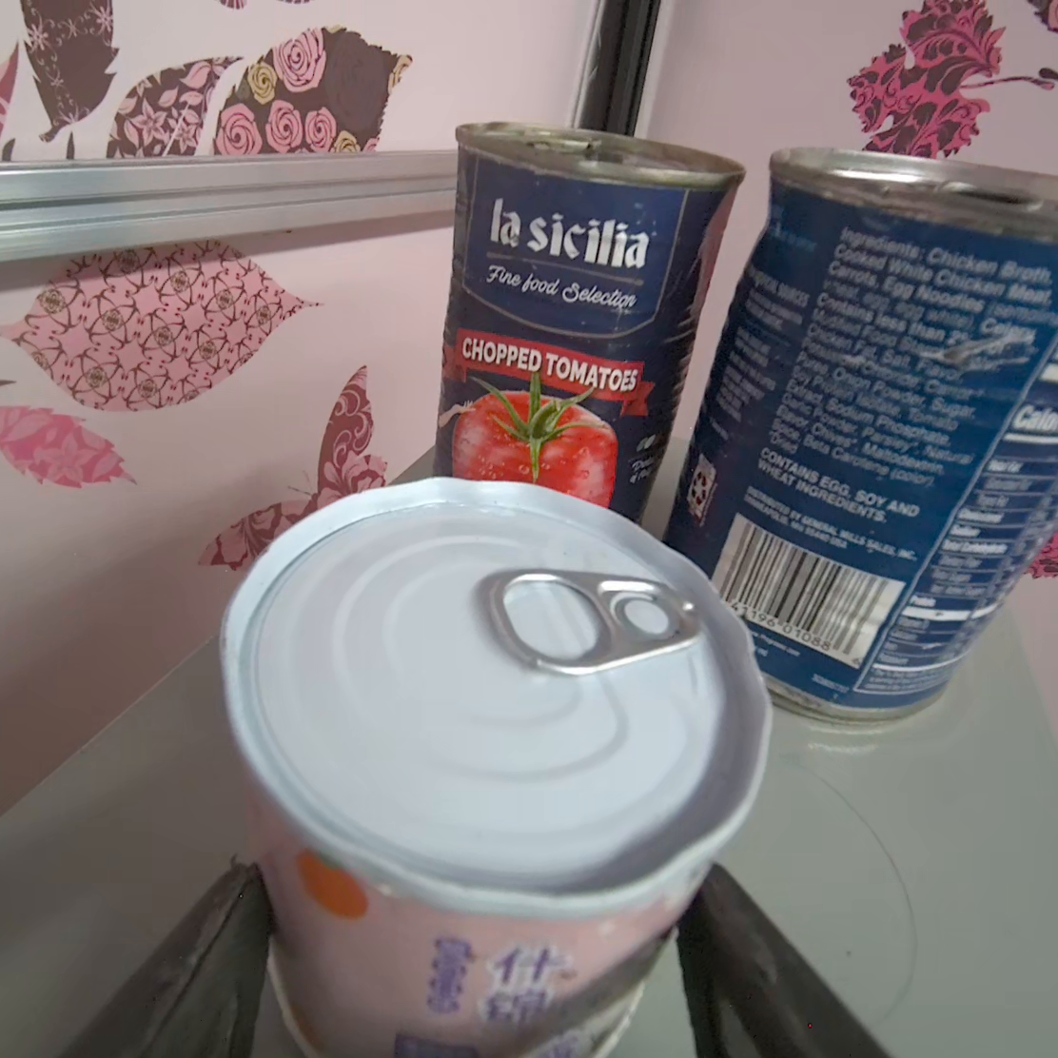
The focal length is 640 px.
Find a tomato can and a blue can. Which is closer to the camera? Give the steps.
Tomato can: pixel (572, 326), depth ≈ 15.7 cm
Blue can: pixel (948, 424), depth ≈ 12.1 cm
Compare the depths: 12.1 < 15.7
Closer to the camera: blue can
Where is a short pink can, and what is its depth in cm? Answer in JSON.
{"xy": [483, 740], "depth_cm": 7.5}
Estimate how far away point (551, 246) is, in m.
0.149
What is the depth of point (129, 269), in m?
0.318
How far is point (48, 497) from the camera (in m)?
0.335
